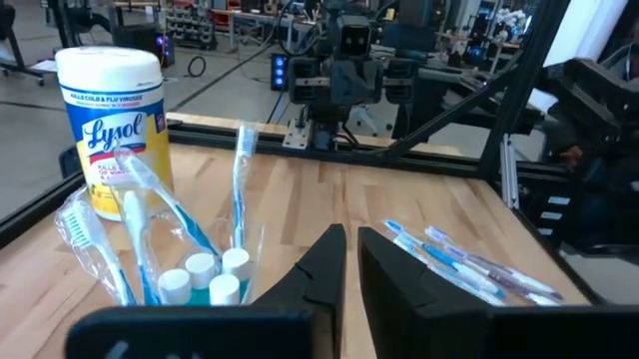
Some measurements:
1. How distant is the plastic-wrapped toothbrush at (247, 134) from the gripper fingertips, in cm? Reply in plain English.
Right now, the plastic-wrapped toothbrush at (247, 134) is 25.8 cm from the gripper tips.
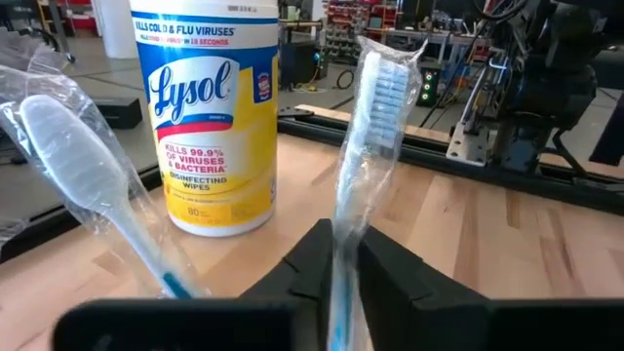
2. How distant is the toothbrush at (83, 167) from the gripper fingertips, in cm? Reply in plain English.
Right now, the toothbrush at (83, 167) is 7.7 cm from the gripper tips.
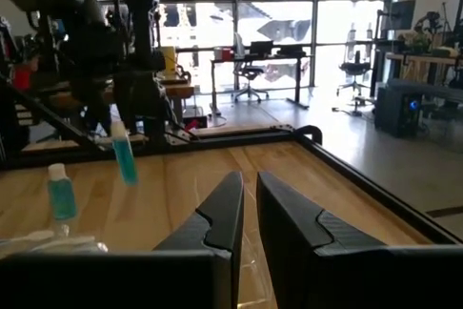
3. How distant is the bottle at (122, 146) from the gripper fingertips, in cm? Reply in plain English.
Right now, the bottle at (122, 146) is 37.1 cm from the gripper tips.
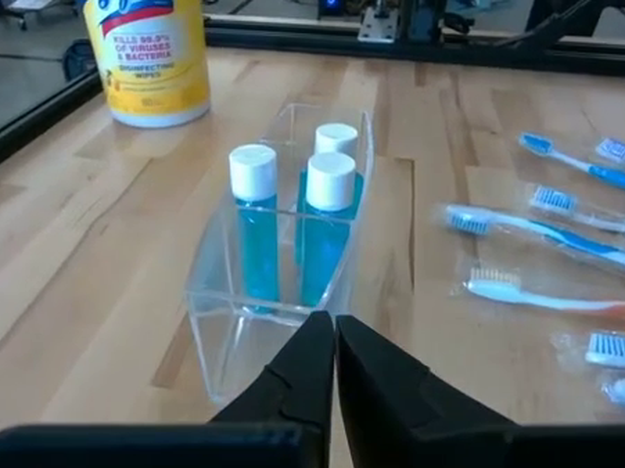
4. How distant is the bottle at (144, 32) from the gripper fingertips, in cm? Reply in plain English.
Right now, the bottle at (144, 32) is 37.6 cm from the gripper tips.
